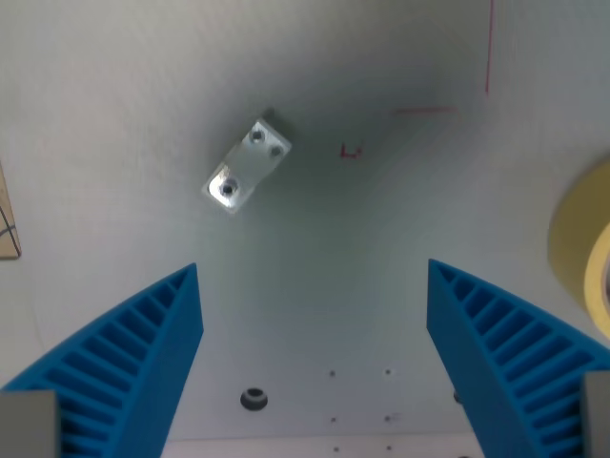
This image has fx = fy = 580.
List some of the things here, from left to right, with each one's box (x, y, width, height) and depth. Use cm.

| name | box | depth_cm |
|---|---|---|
| light wooden block | [0, 165, 21, 95] | 33.8 |
| silver metal bracket | [202, 119, 90, 94] | 28.9 |
| yellow tape roll | [548, 162, 62, 176] | 30.3 |

